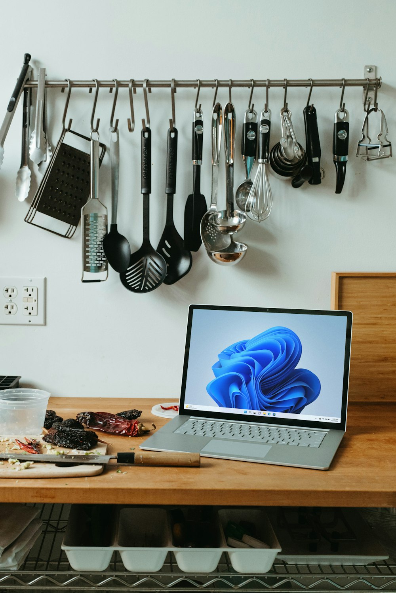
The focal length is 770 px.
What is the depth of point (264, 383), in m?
1.49
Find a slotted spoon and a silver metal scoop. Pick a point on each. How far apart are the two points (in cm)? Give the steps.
Slotted spoon: pixel (147, 255), depth ≈ 164.0 cm
Silver metal scoop: pixel (206, 225), depth ≈ 161.6 cm
Gap across the image ≈ 14.1 cm
Depth gap = 164.0 − 161.6 = 2.4 cm
Distance = √(gap across the image² + depth gap²) = √(14.1² + 2.4²) = 14.3 cm
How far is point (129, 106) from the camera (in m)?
1.65
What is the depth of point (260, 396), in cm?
148.6
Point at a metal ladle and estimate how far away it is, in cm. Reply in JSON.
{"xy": [230, 214], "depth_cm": 160.5}
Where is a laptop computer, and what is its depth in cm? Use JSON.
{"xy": [261, 387], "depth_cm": 148.8}
